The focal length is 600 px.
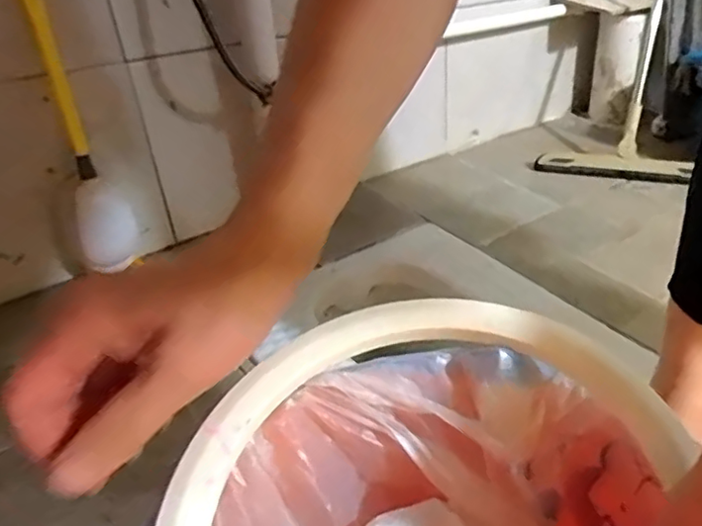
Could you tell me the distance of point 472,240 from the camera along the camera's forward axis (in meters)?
0.977

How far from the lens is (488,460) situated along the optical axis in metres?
0.298

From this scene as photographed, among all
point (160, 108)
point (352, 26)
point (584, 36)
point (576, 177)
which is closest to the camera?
point (352, 26)

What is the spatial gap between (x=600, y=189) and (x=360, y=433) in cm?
94.6

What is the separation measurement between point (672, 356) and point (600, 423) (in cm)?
27.4

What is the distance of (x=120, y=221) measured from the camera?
0.957 metres

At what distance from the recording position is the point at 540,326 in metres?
0.299

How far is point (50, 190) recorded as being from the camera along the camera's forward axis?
91.1cm

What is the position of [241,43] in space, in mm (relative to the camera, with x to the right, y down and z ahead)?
(-160, -329, 924)

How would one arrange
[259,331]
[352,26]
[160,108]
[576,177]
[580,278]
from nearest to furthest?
[259,331]
[352,26]
[580,278]
[160,108]
[576,177]

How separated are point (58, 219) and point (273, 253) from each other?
0.771 metres

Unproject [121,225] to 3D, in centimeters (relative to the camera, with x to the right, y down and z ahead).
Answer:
(-34.4, -5.6, 96.2)

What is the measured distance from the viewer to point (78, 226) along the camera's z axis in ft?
2.987

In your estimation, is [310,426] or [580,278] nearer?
[310,426]

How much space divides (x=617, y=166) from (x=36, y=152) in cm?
99.4

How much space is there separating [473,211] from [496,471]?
79.7 centimetres

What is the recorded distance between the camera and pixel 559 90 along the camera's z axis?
1.389 m

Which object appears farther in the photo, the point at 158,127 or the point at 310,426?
the point at 158,127

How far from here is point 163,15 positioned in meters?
0.875

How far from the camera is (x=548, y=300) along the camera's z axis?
0.825m

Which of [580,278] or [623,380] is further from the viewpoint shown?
[580,278]

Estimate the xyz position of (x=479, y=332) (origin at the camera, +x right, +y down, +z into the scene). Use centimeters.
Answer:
(6.8, 3.7, 30.5)

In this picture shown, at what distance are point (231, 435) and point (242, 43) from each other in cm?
77.1
